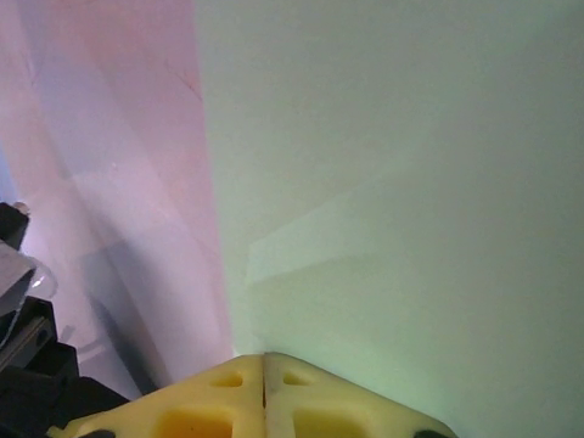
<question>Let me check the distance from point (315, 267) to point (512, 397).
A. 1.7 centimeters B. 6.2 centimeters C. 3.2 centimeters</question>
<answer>C. 3.2 centimeters</answer>
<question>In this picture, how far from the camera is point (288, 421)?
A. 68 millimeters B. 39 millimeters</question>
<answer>A. 68 millimeters</answer>
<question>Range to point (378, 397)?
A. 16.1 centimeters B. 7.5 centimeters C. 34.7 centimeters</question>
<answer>B. 7.5 centimeters</answer>
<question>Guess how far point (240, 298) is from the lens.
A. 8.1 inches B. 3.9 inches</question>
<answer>B. 3.9 inches</answer>
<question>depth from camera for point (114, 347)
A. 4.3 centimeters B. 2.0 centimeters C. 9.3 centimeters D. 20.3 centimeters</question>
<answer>D. 20.3 centimeters</answer>
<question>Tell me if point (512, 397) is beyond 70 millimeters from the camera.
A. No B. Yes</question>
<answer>A. No</answer>
